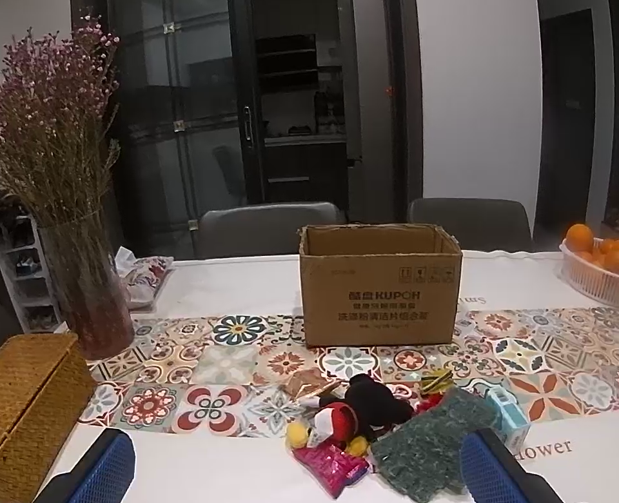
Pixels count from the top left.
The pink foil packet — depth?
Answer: 36.4 centimeters
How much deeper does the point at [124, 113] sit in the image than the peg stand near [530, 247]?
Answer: Not found
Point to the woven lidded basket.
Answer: [9, 420]
